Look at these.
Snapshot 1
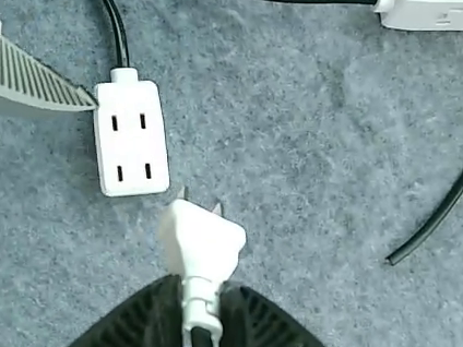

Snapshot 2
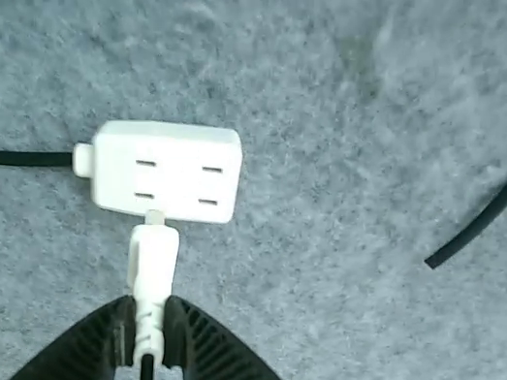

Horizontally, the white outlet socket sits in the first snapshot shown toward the left.
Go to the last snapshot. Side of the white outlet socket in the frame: left.
